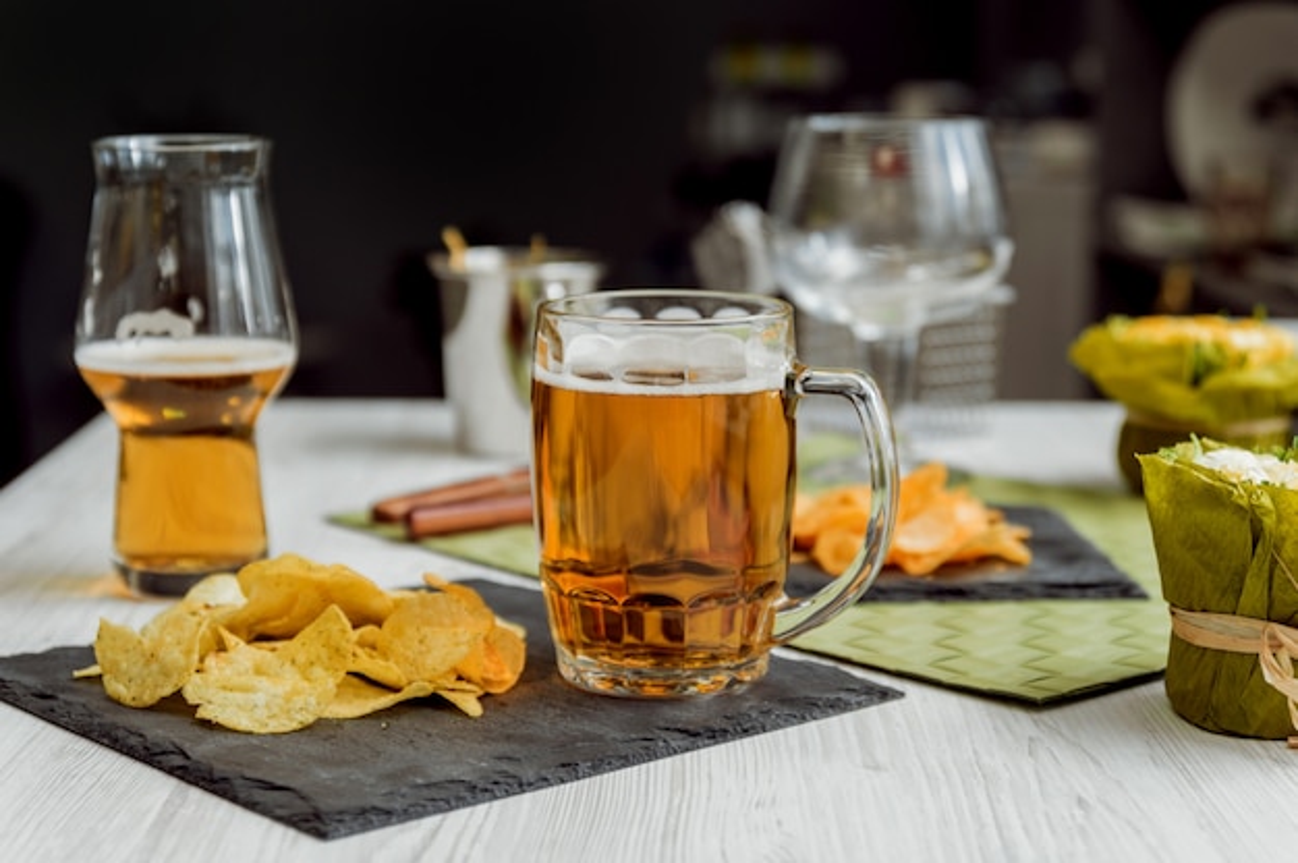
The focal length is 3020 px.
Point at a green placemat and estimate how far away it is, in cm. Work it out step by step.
Location: (967, 631)
Edge pixels: (332, 519), (1166, 625)
Size in pixels = sqrt((1166 - 332)^2 + (625 - 519)^2) = 841 px
Real size ≈ 31.9 cm
Distance from the camera = focal length * real size / size in pixels = 3020 * 31.9 / 841 = 114.6 cm
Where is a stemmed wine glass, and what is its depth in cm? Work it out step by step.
Location: (888, 231)
Edge pixels: (871, 115), (900, 434)
Size in pixels = sqrt((900 - 871)^2 + (434 - 115)^2) = 320 px
Real size ≈ 16.0 cm
Distance from the camera = focal length * real size / size in pixels = 3020 * 16.0 / 320 = 151.0 cm
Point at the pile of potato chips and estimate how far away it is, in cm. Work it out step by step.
Location: (307, 646)
Edge pixels: (79, 671), (523, 642)
Size in pixels = sqrt((523 - 79)^2 + (671 - 642)^2) = 445 px
Real size ≈ 15.5 cm
Distance from the camera = focal length * real size / size in pixels = 3020 * 15.5 / 445 = 105.2 cm
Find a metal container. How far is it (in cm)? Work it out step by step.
Location: (498, 335)
Edge pixels: (471, 453), (519, 247)
Size in pixels = sqrt((519 - 471)^2 + (453 - 247)^2) = 212 px
Real size ≈ 10.7 cm
Distance from the camera = focal length * real size / size in pixels = 3020 * 10.7 / 212 = 152.4 cm
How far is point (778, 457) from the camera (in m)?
1.07
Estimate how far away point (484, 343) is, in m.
1.54
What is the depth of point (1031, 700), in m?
1.06
